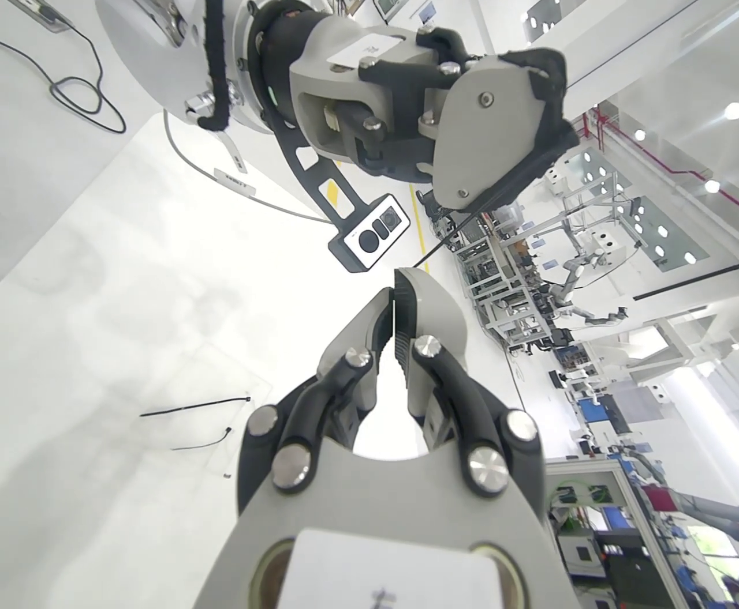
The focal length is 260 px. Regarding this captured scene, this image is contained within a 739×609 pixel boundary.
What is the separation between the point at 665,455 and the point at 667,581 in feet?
13.273

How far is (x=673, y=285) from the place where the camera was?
192.82 inches

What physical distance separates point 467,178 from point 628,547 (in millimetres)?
3488

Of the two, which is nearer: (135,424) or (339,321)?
(135,424)

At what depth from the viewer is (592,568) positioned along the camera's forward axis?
2.140 metres

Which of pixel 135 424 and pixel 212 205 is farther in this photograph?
pixel 212 205

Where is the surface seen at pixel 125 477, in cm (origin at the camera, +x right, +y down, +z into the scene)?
(-22.8, 16.5, 21.9)

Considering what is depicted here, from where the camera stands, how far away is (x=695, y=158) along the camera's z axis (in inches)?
171.12

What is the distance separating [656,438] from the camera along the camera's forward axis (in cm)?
467.1

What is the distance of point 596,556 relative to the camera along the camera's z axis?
7.098 feet

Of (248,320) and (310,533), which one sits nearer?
(310,533)

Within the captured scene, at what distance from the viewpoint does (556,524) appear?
95.78 inches

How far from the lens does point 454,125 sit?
0.337ft

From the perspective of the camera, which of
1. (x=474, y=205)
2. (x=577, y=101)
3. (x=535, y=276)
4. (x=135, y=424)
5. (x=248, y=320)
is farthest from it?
(x=577, y=101)

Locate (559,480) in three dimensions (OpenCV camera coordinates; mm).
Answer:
(1643, 1916, 2514)

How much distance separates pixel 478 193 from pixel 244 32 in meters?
0.151

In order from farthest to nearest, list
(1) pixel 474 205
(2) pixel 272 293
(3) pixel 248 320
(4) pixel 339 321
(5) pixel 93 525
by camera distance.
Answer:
(4) pixel 339 321 → (2) pixel 272 293 → (3) pixel 248 320 → (5) pixel 93 525 → (1) pixel 474 205

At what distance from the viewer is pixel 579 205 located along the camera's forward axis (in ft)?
13.206

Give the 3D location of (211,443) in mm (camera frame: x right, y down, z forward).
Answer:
(-193, 170, 276)

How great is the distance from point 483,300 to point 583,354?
3370 mm

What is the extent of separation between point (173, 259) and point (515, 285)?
174.35 inches

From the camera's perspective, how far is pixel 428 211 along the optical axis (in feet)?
13.584

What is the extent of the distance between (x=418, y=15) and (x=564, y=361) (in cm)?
821.9
